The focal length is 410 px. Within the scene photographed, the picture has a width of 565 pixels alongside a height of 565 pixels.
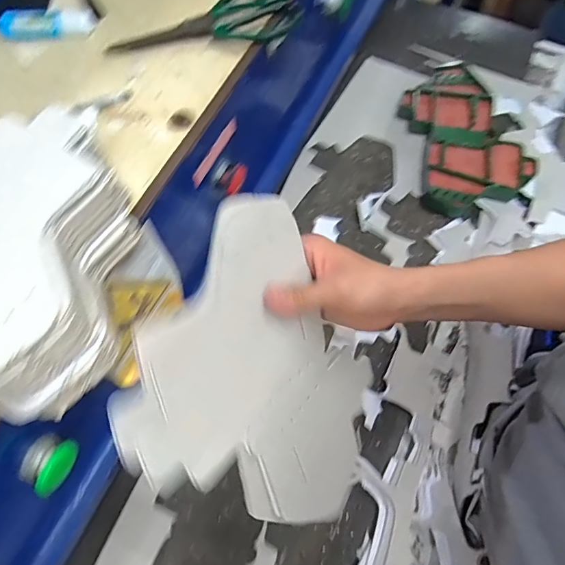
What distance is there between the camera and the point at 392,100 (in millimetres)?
932

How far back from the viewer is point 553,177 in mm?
749

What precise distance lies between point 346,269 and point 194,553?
1.461 ft

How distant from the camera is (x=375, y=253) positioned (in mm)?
699

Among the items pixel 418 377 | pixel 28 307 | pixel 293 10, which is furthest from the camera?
pixel 418 377

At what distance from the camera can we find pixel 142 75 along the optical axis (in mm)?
438

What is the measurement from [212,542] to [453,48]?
3.465 feet

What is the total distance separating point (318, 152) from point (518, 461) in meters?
0.579

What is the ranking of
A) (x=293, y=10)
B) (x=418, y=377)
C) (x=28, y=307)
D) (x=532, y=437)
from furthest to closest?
(x=418, y=377)
(x=293, y=10)
(x=532, y=437)
(x=28, y=307)

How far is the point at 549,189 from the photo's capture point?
74.4 centimetres

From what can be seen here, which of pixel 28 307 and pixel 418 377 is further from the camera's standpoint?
pixel 418 377

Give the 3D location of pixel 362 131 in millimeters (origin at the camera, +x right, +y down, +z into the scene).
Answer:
(196, -371, 1017)

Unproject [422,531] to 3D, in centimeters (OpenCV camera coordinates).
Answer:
(18.5, 32.8, 55.6)

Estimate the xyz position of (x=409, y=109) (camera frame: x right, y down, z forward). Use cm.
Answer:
(23.8, -32.4, 78.0)

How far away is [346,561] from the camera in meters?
0.522

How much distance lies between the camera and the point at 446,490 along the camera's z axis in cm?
54.2

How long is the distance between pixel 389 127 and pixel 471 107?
0.248m

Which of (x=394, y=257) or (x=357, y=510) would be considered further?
(x=394, y=257)

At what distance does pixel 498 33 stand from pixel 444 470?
0.922 meters

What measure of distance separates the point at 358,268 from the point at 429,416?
39.1 centimetres

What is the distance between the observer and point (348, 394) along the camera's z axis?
1.414 feet

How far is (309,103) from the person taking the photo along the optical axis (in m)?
0.666

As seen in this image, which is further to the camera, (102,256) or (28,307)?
(102,256)
